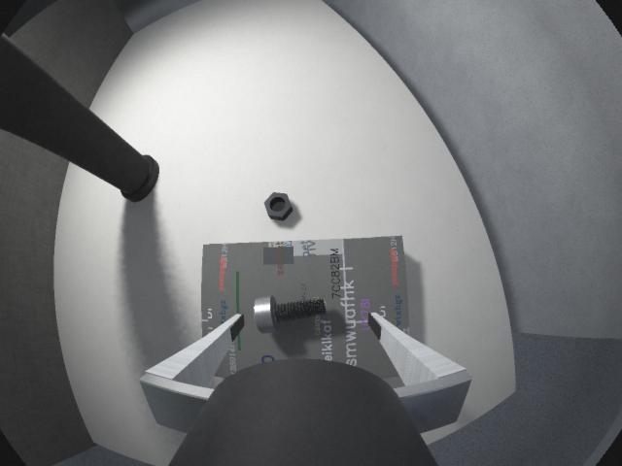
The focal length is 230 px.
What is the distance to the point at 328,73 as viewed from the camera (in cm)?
37.4

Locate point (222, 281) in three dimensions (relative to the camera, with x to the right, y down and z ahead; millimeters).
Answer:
(-103, 56, 248)

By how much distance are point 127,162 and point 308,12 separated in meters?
0.674

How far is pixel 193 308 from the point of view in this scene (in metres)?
0.275

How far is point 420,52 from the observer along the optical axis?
1.613 feet

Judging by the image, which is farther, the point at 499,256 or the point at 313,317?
the point at 499,256

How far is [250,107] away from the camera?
0.359m

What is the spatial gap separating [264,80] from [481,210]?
24.66 inches

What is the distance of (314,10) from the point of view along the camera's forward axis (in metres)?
0.477

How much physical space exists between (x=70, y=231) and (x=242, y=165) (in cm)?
47.5

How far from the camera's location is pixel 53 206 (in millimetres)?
329

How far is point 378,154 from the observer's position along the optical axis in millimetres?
319

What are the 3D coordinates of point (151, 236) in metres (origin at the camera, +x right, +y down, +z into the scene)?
(-0.257, 0.005, 0.306)

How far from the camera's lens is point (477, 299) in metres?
0.256

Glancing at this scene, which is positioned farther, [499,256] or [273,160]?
[499,256]

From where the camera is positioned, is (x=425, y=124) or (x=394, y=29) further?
(x=394, y=29)

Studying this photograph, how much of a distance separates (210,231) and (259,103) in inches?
9.60
